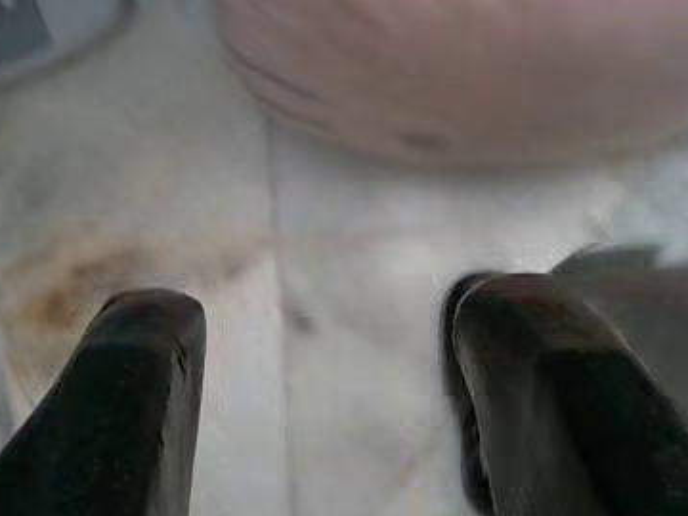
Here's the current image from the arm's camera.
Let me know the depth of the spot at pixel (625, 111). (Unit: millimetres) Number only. 451
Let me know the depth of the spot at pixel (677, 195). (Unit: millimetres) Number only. 619
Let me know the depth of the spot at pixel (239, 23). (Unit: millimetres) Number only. 440
